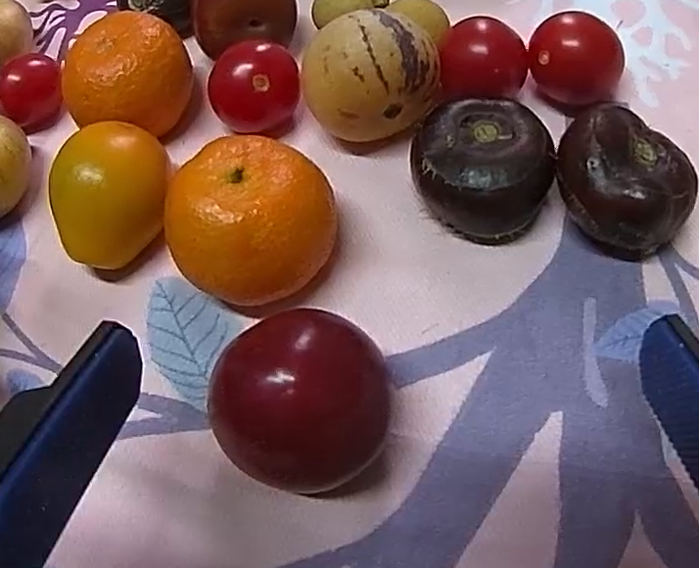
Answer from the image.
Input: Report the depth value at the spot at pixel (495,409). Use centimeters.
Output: 14.0
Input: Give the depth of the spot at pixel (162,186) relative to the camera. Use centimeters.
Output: 16.0
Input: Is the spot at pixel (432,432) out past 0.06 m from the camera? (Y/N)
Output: Y
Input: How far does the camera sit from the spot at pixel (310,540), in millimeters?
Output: 130
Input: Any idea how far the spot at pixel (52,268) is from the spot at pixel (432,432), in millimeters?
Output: 123
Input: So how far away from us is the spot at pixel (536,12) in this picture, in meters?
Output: 0.204
